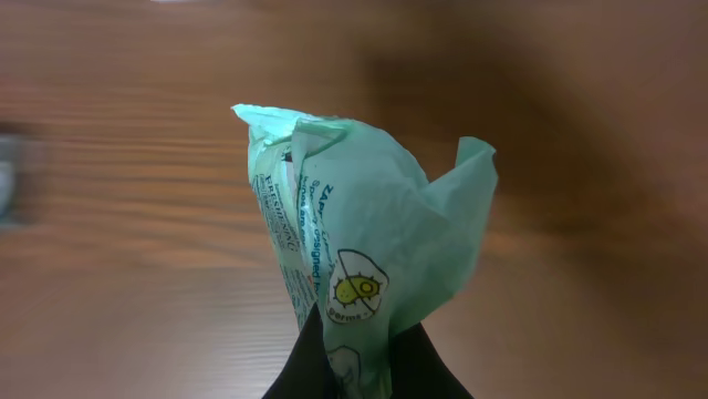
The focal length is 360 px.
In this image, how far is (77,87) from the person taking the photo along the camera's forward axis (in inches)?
10.00

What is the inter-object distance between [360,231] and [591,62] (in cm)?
30.1

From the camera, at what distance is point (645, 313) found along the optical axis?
0.256 m

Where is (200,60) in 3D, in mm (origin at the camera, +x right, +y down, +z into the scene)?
(-110, -100, 261)

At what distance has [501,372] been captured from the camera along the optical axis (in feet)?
0.811

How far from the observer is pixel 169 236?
0.806ft

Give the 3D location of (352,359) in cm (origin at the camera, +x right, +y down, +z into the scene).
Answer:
(0.0, 2.9, 6.4)

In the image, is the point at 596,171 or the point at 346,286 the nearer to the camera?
the point at 346,286

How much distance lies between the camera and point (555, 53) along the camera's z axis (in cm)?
27.6

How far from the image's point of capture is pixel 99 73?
256 millimetres

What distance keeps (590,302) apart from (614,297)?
0.061 ft

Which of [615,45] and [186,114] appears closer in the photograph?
[186,114]

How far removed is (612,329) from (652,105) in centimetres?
17.3

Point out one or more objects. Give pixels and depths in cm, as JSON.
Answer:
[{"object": "pale green wipes packet", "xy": [365, 226], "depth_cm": 6.8}]

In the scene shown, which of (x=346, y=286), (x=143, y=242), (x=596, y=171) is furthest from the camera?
(x=596, y=171)

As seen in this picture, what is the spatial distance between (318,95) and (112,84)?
0.148 metres

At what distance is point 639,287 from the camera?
25.8cm

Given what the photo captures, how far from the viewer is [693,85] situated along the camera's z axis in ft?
0.913
